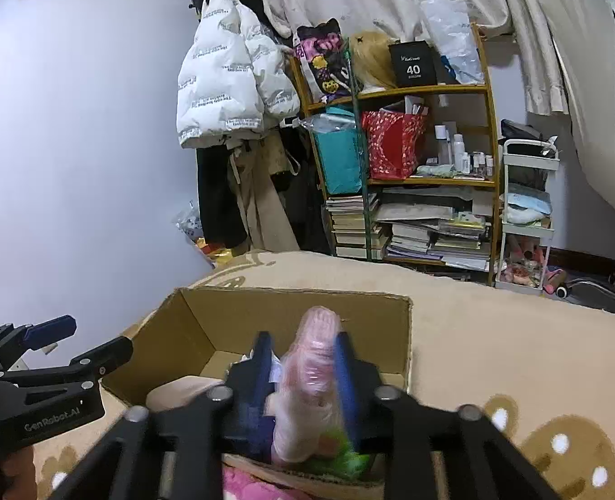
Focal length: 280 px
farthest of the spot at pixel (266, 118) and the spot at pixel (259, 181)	The spot at pixel (259, 181)
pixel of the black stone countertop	Can't see any black stone countertop
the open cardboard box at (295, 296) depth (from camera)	24.1 centimeters
